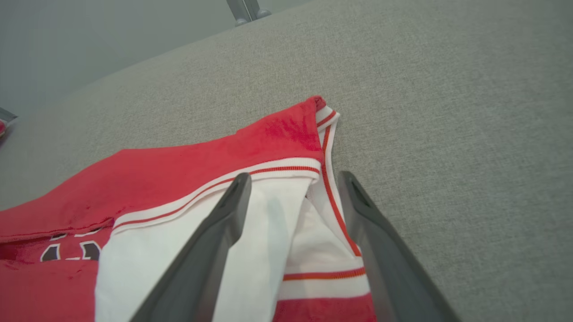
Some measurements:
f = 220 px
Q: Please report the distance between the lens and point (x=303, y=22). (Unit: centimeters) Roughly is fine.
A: 27 centimeters
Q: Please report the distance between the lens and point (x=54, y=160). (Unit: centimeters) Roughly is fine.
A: 27 centimeters
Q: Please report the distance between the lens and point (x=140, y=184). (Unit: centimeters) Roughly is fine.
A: 19 centimeters
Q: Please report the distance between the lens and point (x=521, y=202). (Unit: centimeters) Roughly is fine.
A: 13 centimeters
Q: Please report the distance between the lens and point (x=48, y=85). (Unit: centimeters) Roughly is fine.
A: 71 centimeters
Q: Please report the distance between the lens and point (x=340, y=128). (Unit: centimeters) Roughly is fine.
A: 18 centimeters
